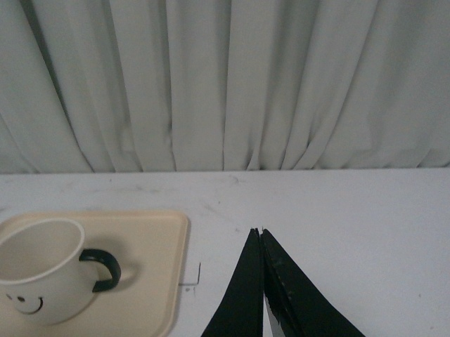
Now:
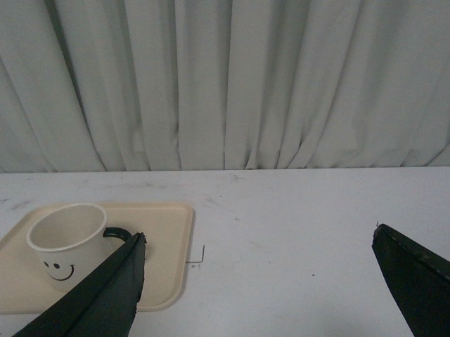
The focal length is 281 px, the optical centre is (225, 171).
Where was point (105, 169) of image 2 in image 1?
[92, 170]
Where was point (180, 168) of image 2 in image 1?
[174, 169]
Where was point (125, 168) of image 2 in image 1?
[114, 169]
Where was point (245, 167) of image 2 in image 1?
[246, 168]
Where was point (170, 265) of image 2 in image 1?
[161, 288]
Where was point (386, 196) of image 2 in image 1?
[404, 202]
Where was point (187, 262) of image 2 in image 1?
[180, 284]
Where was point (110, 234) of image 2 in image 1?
[88, 257]
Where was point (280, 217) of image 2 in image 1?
[286, 229]
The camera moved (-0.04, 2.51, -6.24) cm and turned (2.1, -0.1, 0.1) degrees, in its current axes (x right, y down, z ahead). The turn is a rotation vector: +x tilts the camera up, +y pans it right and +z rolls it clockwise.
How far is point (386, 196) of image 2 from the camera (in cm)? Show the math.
Same point in image 1: (404, 202)
Lens distortion: small
Without the rotation = (404, 202) rotated by (-2.1, 0.1, -0.1) degrees = (406, 212)
Disparity in x = 406 - 386 = 20 px
Pixels from centre = 406 - 225 = 181 px
Depth = (focal length * move right - pixels from centre * move ahead) / disparity = (281 * (-0.04) - 181 * (-6.24)) / 20 = (-11.24 - (-1129.44)) / 20 = 1118.2 / 20 = 55.9 cm
